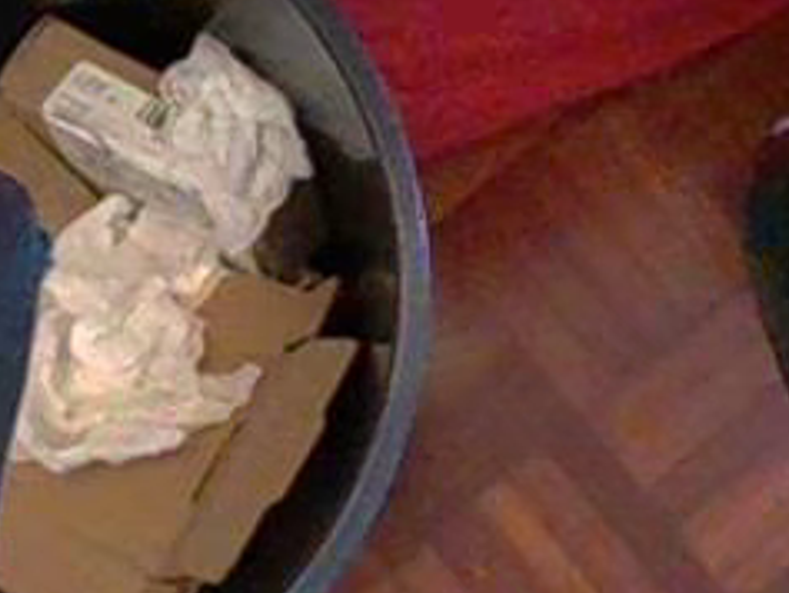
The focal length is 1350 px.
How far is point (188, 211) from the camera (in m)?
0.529
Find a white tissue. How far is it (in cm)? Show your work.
Pixel: (118, 391)
Endpoints: (128, 456), (169, 217)
Size in the image = sqrt((169 - 128)^2 + (456 - 217)^2) = 242 px
Actual size: about 9.8 cm
Distance = focal length * actual size / size in the image = 1350 * 9.8 / 242 = 54.7 cm
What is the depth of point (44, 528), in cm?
49.1
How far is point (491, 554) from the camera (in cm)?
62.3
